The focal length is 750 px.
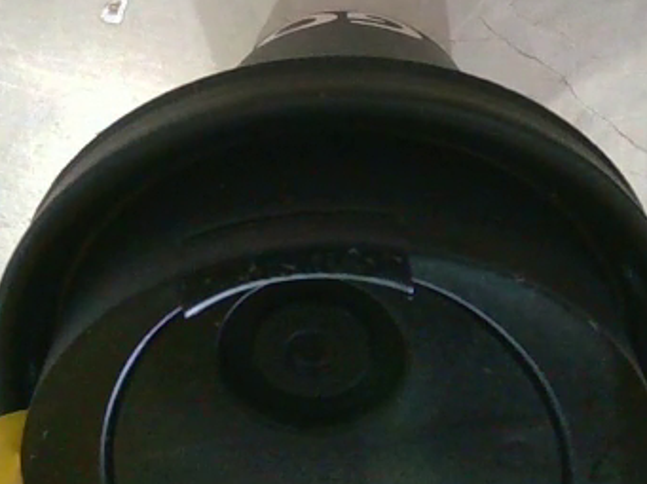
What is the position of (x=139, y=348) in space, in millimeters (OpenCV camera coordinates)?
(-17, 10, 71)

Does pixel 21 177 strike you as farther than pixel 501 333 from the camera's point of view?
Yes

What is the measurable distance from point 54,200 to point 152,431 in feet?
0.08

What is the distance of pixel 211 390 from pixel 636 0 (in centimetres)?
16.1

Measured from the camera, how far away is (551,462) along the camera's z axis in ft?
0.25

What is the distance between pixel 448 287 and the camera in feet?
0.22

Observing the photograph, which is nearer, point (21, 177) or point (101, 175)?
point (101, 175)

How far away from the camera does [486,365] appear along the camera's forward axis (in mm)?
72

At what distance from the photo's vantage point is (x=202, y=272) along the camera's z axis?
0.218 feet

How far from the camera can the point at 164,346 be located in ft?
0.23

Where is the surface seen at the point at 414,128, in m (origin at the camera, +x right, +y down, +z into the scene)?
(0.009, -0.011, 0.074)

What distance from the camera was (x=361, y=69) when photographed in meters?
0.07

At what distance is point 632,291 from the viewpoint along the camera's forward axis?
0.271 feet

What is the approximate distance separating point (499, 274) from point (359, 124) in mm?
20

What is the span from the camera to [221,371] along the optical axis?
0.240 ft

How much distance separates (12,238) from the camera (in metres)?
0.23

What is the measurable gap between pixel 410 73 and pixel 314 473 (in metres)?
0.04

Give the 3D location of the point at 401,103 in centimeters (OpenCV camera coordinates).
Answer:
(0.8, -1.4, 7.2)

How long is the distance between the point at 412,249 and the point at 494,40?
0.14 meters

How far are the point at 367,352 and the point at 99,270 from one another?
1.10 inches
